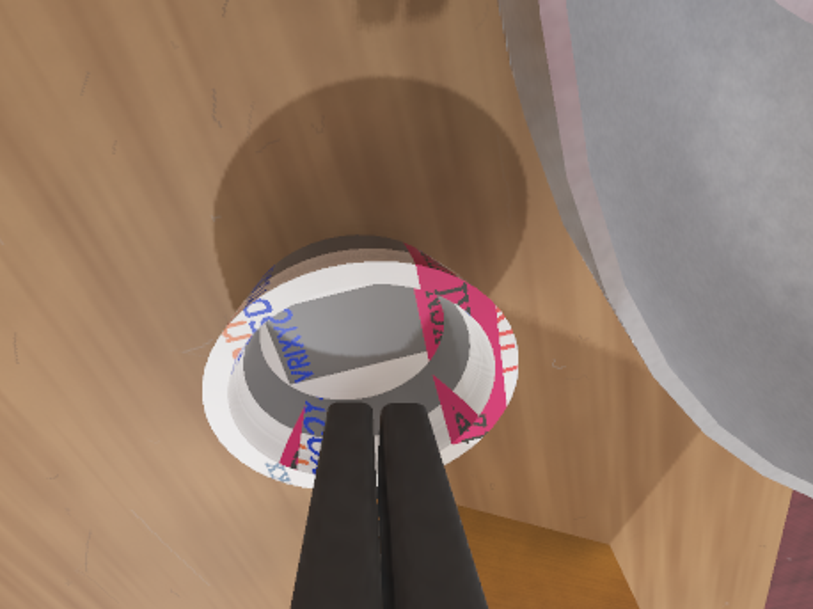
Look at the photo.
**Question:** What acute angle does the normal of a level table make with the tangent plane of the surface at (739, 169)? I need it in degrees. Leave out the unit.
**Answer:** 49

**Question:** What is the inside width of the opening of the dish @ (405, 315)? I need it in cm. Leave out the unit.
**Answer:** 5

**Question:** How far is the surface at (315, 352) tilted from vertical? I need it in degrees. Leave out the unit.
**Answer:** 90

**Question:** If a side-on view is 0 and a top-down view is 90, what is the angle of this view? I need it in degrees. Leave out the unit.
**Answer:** 50

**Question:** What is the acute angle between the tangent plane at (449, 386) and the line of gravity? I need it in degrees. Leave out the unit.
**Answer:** 20

